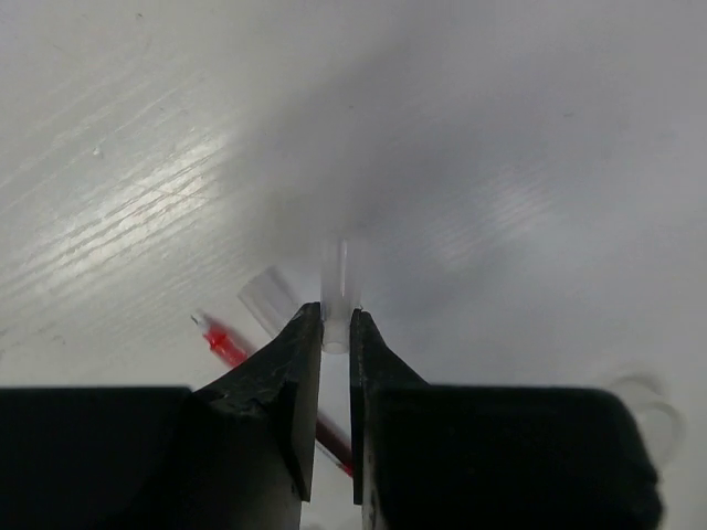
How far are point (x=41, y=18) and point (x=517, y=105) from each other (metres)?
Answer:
0.166 m
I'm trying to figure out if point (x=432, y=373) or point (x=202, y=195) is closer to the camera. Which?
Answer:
point (x=202, y=195)
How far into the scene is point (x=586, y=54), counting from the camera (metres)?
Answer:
0.167 m
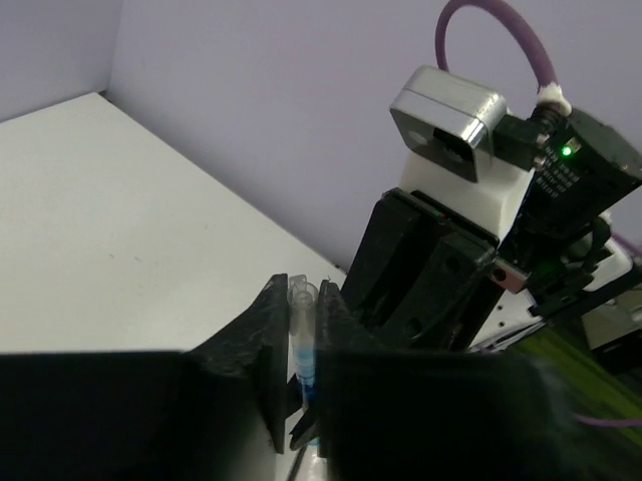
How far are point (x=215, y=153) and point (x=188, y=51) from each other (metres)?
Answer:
0.201 m
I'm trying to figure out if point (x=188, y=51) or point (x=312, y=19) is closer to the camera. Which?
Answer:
point (x=312, y=19)
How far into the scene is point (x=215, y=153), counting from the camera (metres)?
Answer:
0.842 m
